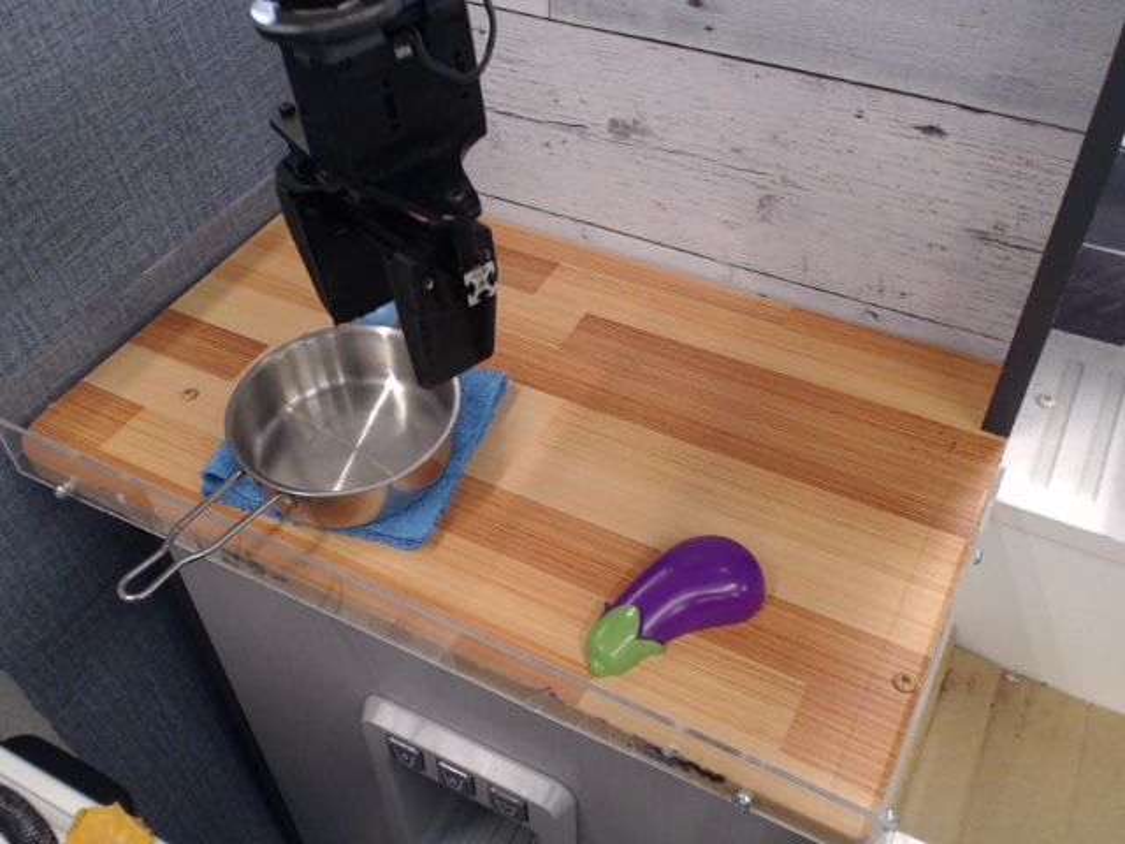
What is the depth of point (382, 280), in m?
0.368
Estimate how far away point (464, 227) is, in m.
0.285
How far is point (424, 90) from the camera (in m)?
0.298
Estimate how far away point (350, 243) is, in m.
0.353
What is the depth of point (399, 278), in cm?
29.8
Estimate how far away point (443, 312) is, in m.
0.303
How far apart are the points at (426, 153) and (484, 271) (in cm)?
4.2
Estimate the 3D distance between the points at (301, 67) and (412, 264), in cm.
6.1
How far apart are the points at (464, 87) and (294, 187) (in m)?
0.067
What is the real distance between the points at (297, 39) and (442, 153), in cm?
5.2
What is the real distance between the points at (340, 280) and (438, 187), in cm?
8.0
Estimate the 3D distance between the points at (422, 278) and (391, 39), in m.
0.063
